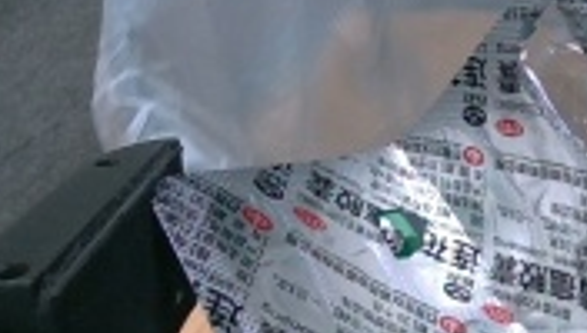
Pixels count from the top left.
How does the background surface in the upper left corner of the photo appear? It appears to be a plain, dark grey surface.
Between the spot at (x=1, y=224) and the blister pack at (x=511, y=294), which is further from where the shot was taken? spot at (x=1, y=224)
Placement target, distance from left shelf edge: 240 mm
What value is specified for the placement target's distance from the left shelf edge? 240 mm
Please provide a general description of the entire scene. The photo shows crinkled silver foil packaging printed with dark characters and red oval marks, with a small green and silver piece visible on it. A translucent whitish plastic sheet or bag covers the upper part of the view. A black, angular part projects from the lower left, in front of a dark grey background.
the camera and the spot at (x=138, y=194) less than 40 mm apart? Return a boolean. false
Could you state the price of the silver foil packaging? The photo cannot show its price.
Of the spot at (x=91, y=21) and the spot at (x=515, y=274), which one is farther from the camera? spot at (x=91, y=21)
